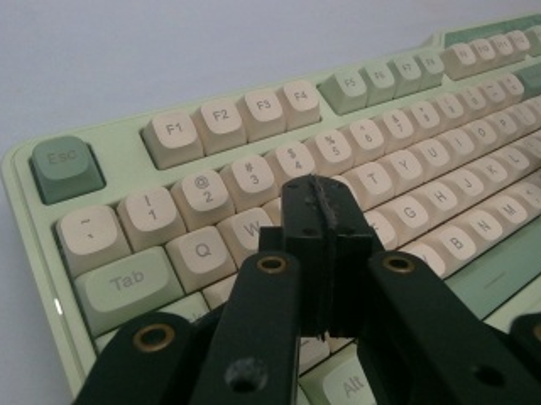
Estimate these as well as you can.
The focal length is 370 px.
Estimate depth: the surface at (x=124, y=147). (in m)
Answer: 0.135 m
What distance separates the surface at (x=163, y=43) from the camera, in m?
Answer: 0.216 m
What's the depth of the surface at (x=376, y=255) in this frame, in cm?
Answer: 7.5 cm
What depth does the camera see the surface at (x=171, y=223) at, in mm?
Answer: 118 mm
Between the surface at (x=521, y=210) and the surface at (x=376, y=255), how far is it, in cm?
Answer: 12.3 cm
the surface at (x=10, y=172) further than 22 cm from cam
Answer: no
